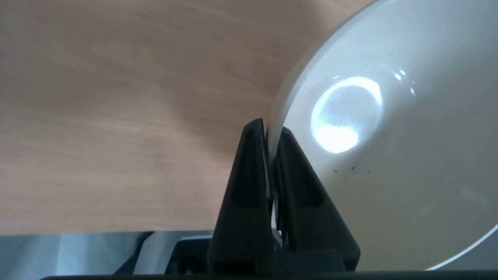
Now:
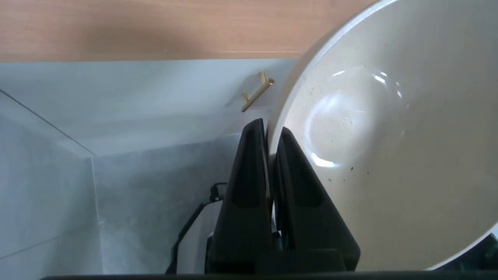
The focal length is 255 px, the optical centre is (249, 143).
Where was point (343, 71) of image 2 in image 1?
moved
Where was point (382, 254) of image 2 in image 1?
out of view
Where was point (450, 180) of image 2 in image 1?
out of view
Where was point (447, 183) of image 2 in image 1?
out of view
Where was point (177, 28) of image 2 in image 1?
[182, 182]
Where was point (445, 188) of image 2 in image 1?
out of view
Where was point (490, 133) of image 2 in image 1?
out of view
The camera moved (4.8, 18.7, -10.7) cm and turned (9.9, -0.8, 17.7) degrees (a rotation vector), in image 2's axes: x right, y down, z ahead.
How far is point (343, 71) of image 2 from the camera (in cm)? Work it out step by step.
Same point in image 1: it moved, so can't triangulate
Depth by eye ≈ 14.2 cm
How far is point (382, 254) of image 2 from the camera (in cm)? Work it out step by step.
Same point in image 1: out of view, so can't triangulate
Depth by eye ≈ 14.9 cm
